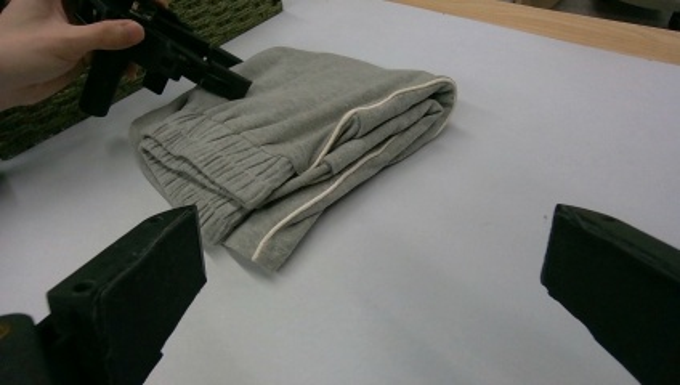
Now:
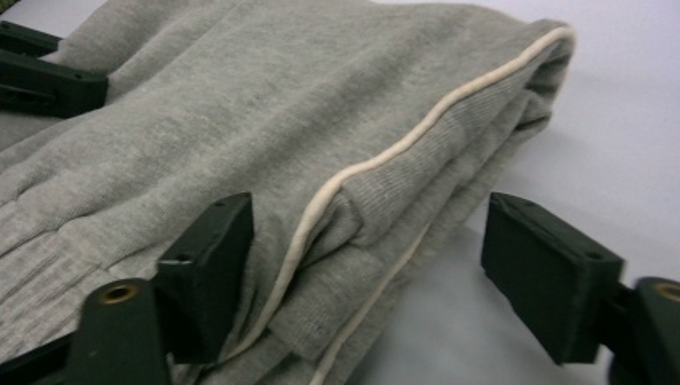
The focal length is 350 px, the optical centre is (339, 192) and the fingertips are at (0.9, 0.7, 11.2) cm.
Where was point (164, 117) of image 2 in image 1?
[288, 100]
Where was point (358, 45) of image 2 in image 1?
[374, 82]
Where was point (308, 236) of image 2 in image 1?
[341, 127]
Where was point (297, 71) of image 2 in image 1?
[346, 89]
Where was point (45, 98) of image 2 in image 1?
[227, 85]
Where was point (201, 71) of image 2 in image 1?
[303, 86]
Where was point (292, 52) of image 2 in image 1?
[345, 82]
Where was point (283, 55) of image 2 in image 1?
[341, 83]
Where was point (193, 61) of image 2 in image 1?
[298, 82]
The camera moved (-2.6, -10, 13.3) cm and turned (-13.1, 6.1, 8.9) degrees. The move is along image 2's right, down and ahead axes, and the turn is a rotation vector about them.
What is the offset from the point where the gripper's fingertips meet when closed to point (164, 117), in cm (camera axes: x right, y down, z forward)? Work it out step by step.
In image 1: (288, 100)
Lens distortion: small
With the camera's turn undone = (288, 100) rotated by (13.1, -6.1, -8.9) degrees = (221, 17)
Parallax in y = 17 - 117 = -100 px
Pixels from centre = 17 - 192 = -175 px
Depth = (focal length * move down - pixels from centre * move ahead) / parallax = (350 * (-10) - (-175) * 13.3) / (-100) = (-3500 - (-2327.5)) / (-100) = -1172.5 / (-100) = 11.7 cm
Right of the camera = (x - centre x) * depth / focal length = (164 - 339) * 11.7 / 350 = -5.8 cm
Down from the camera = (y - centre y) * depth / focal length = (117 - 192) * 11.7 / 350 = -2.5 cm
From the fingertips = (right, down, depth) - fingertips = (-5.8, -2.5, 11.7) - (0.9, 0.7, 11.2) = (-6.7, -3.2, 0.5) cm
Between the fingers? no
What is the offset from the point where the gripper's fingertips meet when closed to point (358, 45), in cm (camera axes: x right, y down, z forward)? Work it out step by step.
In image 1: (374, 82)
Lens distortion: small
With the camera's turn undone = (374, 82) rotated by (13.1, -6.1, -8.9) degrees = (312, -16)
Parallax in y = -16 - 45 = -61 px
Pixels from centre = -16 - 192 = -208 px
Depth = (focal length * move down - pixels from centre * move ahead) / parallax = (350 * (-10) - (-208) * 13.3) / (-61) = (-3500 - (-2766.4)) / (-61) = -733.6 / (-61) = 12.0 cm
Right of the camera = (x - centre x) * depth / focal length = (358 - 339) * 12.0 / 350 = 0.7 cm
Down from the camera = (y - centre y) * depth / focal length = (45 - 192) * 12.0 / 350 = -5.0 cm
From the fingertips = (right, down, depth) - fingertips = (0.7, -5.0, 12.0) - (0.9, 0.7, 11.2) = (-0.2, -5.7, 0.8) cm
Between the fingers? no
